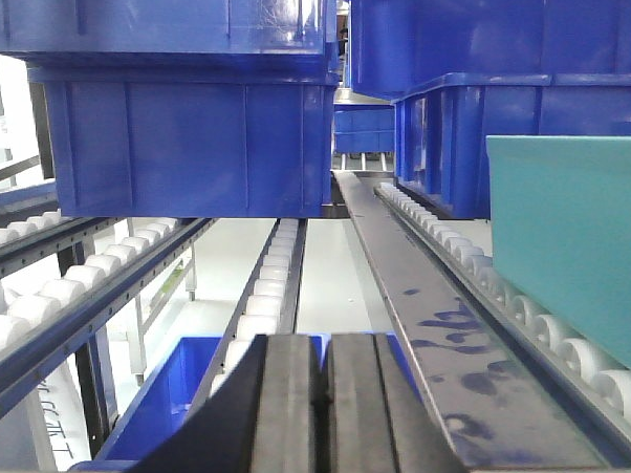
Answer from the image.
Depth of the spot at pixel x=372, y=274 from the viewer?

The z-distance from the camera to the spot at pixel x=372, y=274 is 43.6 centimetres.

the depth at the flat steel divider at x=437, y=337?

The estimated depth of the flat steel divider at x=437, y=337 from the camera is 28.8 centimetres.

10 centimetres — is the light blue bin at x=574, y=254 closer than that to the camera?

No.

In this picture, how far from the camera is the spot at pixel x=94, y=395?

The spot at pixel x=94, y=395 appears at a camera distance of 100.7 centimetres.

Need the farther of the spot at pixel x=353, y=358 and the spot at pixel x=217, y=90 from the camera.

Of the spot at pixel x=353, y=358 and the spot at pixel x=217, y=90, the more remote from the camera is the spot at pixel x=217, y=90.

